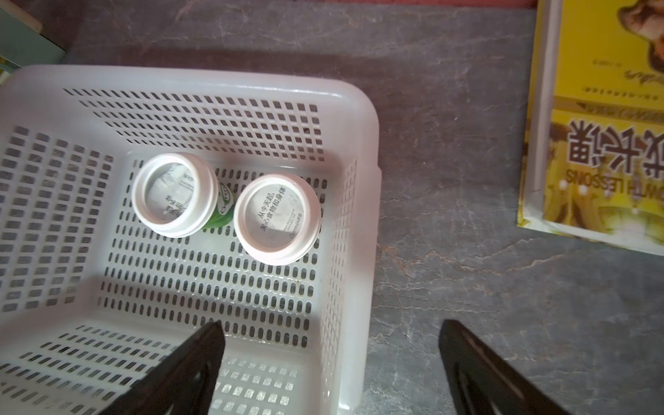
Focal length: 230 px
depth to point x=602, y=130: 0.215 meters
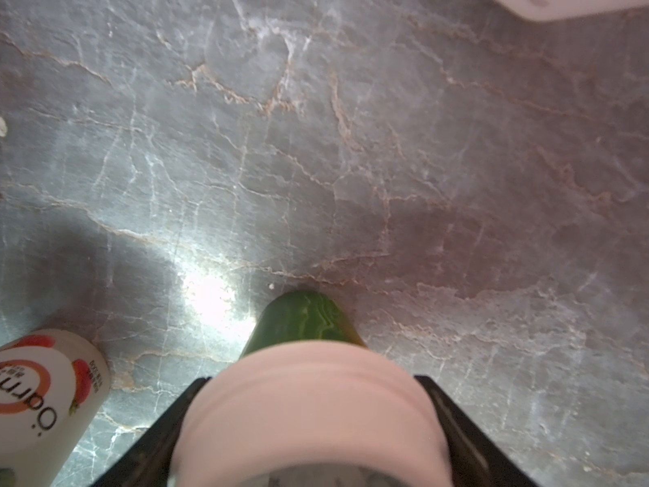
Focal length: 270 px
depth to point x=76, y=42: 0.097 meters
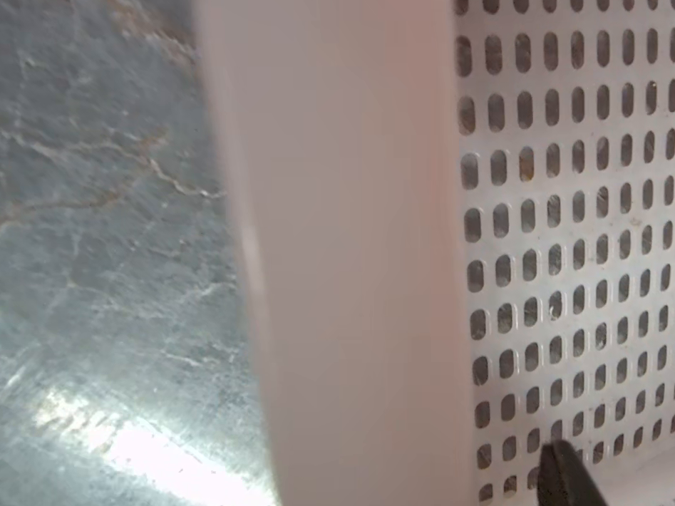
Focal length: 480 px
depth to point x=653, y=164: 0.143 meters
